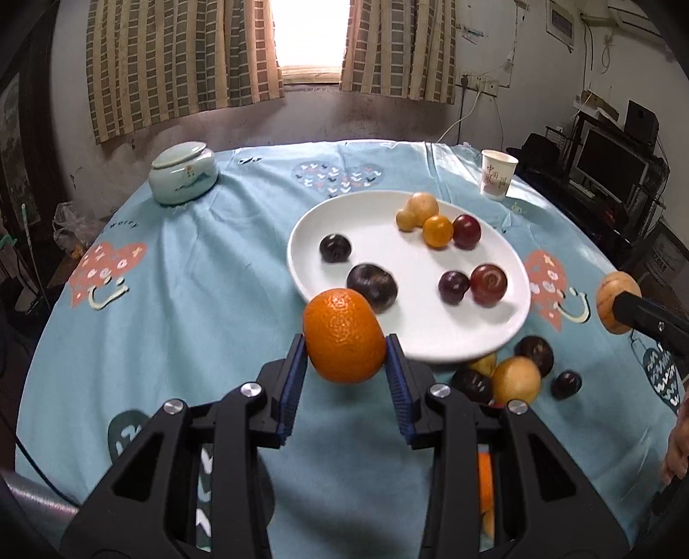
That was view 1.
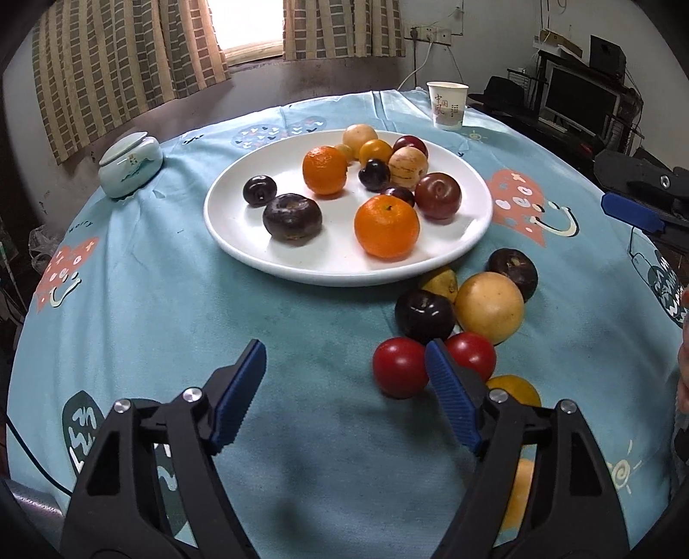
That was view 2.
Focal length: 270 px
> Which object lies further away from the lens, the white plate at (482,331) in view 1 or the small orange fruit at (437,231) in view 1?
small orange fruit
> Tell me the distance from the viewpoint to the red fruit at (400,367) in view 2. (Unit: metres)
0.116
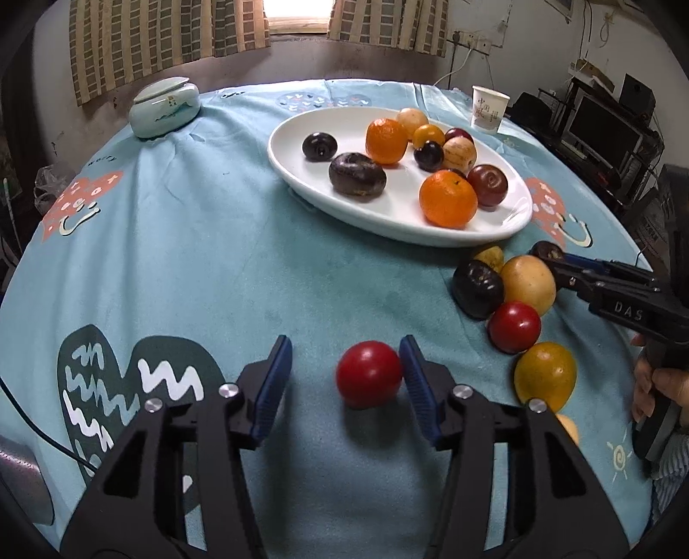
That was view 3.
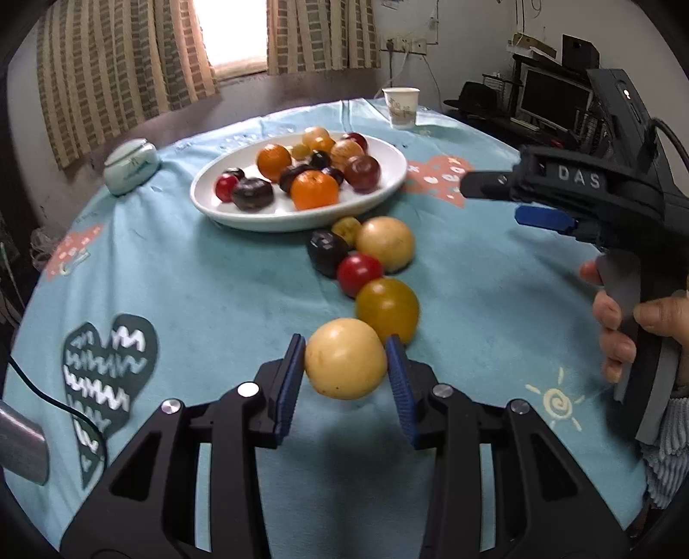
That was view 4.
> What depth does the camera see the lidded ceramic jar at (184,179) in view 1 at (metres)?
0.361
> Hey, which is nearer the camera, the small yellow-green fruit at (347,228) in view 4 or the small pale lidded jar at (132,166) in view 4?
small yellow-green fruit
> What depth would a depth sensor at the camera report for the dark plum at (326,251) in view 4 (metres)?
0.189
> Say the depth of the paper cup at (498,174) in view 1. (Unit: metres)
0.392
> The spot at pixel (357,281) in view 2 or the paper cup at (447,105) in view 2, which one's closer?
spot at pixel (357,281) in view 2
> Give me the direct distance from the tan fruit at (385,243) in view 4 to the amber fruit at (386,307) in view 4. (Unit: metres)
0.062
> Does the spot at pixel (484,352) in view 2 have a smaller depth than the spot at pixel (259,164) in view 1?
yes
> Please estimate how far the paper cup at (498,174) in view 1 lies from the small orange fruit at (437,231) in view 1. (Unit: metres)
0.236
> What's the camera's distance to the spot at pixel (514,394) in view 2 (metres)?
0.093
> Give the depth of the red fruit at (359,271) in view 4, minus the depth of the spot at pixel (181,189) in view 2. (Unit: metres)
-0.126
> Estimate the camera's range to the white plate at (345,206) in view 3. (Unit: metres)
0.149
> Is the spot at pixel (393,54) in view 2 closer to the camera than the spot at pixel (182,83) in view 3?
no
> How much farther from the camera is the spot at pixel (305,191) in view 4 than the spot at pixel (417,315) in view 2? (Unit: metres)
0.094
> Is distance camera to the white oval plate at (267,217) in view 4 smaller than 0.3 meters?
yes
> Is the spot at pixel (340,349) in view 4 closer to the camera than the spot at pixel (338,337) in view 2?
yes
